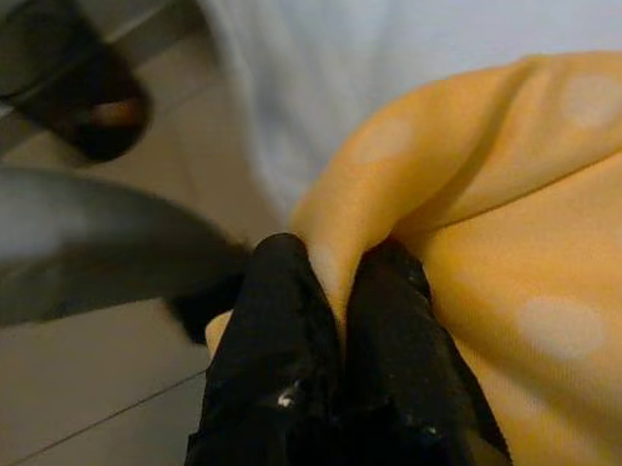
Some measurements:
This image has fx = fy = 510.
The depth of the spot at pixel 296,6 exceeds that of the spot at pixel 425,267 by 10.0 cm.
